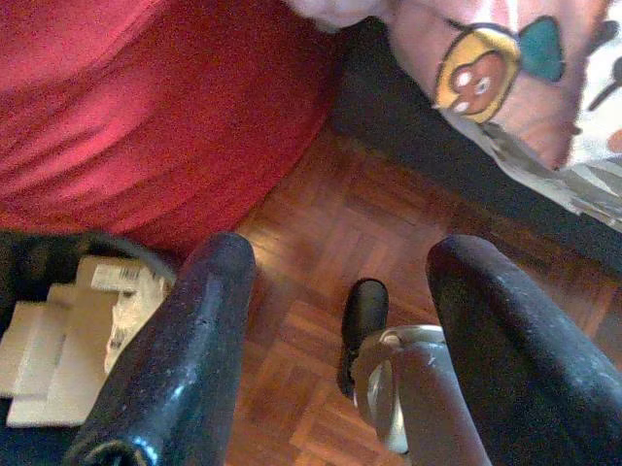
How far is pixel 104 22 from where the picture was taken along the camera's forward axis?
193mm

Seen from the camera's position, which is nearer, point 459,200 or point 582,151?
point 582,151

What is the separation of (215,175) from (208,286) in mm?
394

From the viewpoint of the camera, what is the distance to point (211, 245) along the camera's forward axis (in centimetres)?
9.0

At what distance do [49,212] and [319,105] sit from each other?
1.324ft

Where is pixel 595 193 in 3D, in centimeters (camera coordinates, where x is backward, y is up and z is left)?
(-42.3, 4.1, -30.5)

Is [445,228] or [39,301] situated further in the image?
[445,228]

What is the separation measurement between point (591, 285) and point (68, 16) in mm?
798

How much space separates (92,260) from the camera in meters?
0.51

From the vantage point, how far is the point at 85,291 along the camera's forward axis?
1.701 feet

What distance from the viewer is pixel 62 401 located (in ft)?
1.58

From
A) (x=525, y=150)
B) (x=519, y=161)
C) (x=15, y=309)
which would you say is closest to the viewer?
(x=525, y=150)

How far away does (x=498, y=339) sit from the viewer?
0.07 metres

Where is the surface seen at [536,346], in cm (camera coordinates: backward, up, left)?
(-6.1, -1.8, -3.5)

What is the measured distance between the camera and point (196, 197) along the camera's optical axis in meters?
0.45

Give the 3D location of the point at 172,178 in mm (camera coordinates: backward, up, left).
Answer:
(-381, 52, 136)

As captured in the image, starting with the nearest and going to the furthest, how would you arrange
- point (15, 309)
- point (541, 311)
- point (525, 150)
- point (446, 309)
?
point (541, 311) < point (446, 309) < point (525, 150) < point (15, 309)

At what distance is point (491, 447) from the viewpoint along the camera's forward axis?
0.237ft

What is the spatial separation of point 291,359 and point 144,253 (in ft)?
1.19

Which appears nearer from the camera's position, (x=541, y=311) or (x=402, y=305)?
(x=541, y=311)

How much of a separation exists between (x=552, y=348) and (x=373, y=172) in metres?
0.62

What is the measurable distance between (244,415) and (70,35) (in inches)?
24.07

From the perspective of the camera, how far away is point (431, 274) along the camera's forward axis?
105 millimetres
